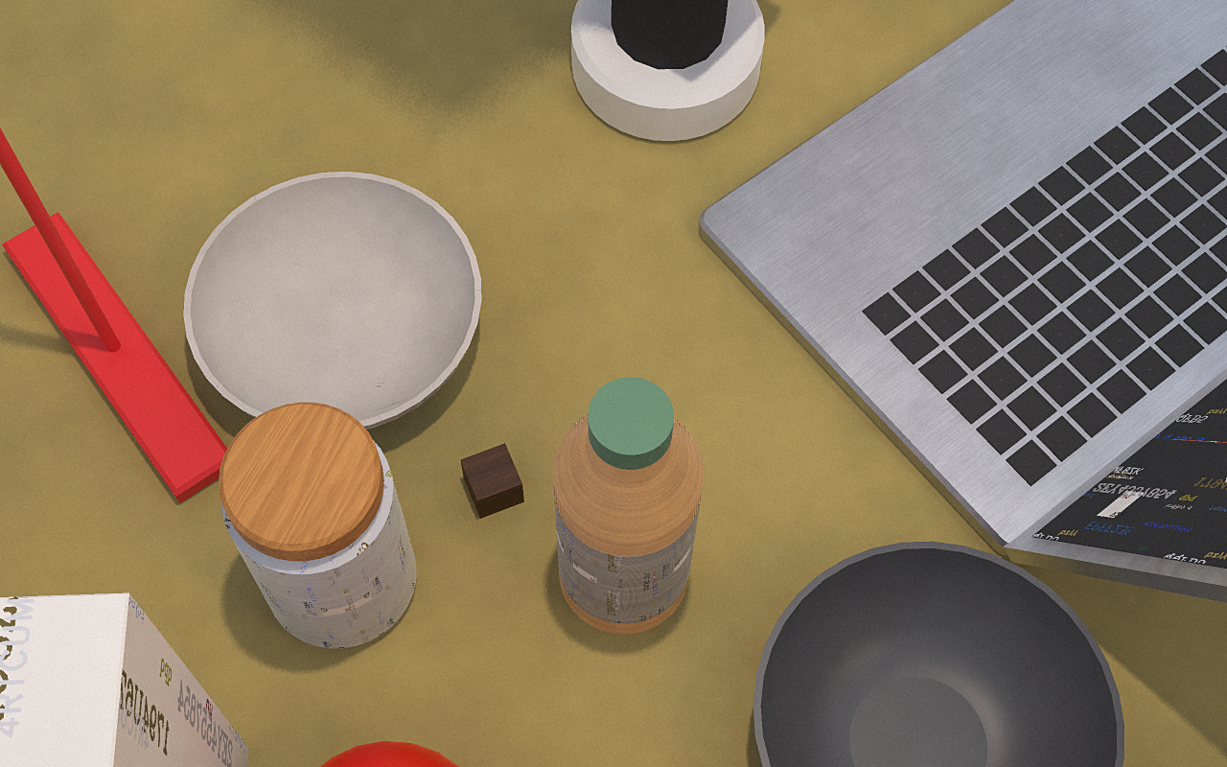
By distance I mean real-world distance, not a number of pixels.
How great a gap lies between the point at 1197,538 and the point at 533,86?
394 millimetres

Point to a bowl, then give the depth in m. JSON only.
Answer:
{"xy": [334, 297], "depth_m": 0.776}

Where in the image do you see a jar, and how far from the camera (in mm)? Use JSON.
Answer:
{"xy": [318, 523], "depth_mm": 603}

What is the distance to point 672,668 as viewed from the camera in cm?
70.3

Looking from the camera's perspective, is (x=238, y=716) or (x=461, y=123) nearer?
(x=238, y=716)

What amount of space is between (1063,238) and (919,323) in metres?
0.085

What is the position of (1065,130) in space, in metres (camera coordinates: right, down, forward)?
(0.222, -0.124, 0.812)

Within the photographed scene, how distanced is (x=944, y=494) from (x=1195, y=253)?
17.5cm

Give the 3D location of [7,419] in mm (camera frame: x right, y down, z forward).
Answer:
(-275, 16, 751)

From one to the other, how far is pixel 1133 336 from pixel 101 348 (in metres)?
0.472

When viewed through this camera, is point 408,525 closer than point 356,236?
Yes

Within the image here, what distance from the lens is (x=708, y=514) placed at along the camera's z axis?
734 millimetres

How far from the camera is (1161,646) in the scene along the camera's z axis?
71.0 cm

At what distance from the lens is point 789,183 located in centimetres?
79.7

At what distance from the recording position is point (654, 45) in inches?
30.82

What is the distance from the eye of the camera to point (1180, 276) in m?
0.775

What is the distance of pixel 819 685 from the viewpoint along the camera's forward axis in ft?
2.264

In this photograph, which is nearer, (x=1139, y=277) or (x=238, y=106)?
(x=1139, y=277)

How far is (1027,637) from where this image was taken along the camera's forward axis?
68.6cm
